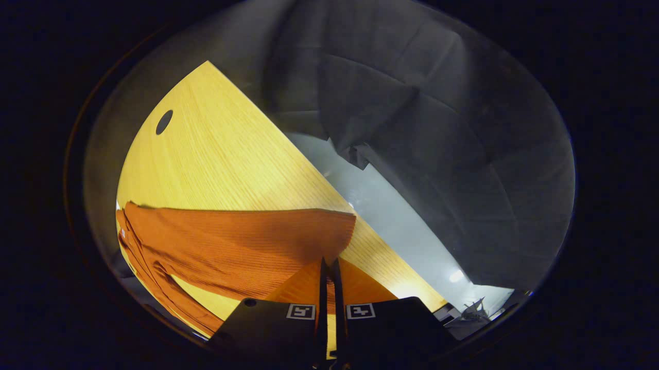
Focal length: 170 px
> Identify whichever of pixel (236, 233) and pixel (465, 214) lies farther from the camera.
pixel (465, 214)
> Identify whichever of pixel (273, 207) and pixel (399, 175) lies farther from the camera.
pixel (399, 175)
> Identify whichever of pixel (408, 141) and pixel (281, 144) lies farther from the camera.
pixel (408, 141)
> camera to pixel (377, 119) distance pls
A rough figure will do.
549mm
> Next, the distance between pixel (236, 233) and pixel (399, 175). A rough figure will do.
752mm
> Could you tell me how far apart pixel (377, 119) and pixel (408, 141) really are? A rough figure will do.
147mm
